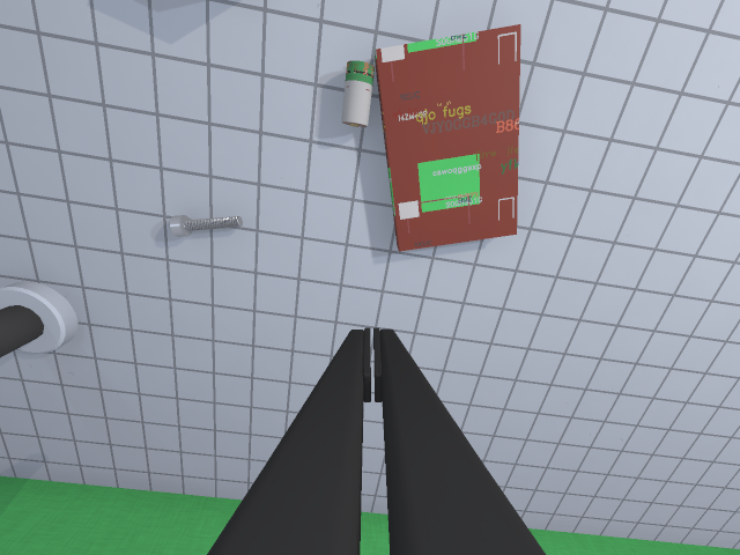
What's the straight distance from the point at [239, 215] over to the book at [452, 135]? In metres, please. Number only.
0.240
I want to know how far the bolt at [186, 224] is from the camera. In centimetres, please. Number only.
32.8
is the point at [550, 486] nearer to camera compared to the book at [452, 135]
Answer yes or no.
No.
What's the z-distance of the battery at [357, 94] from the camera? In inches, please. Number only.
11.0
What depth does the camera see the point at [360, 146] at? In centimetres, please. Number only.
31.8
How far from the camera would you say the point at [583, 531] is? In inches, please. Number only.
21.1
